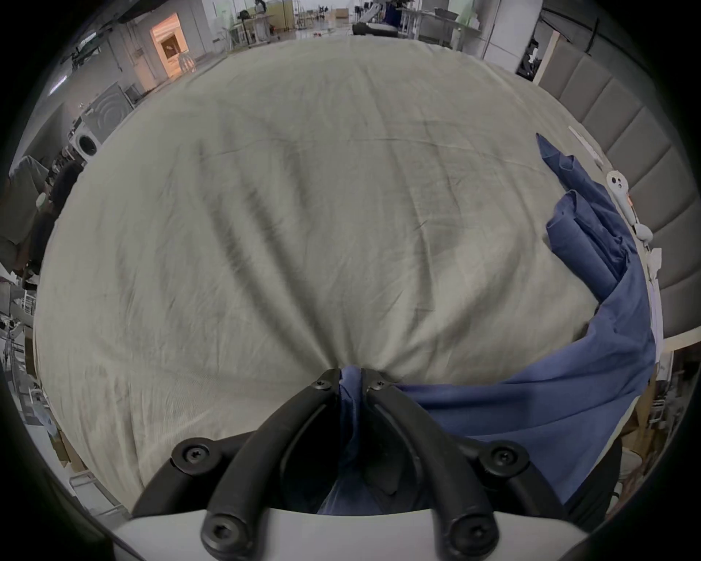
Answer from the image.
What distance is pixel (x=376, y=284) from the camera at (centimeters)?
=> 10.1 cm.
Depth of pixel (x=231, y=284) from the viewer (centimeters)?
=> It's roughly 9.8 cm from the lens.
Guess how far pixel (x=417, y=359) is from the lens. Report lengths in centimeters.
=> Roughly 9.1 cm.
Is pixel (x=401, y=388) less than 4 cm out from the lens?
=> No
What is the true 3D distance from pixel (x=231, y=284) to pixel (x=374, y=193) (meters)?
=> Somewhere around 0.096 m.
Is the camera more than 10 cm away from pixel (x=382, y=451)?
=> No
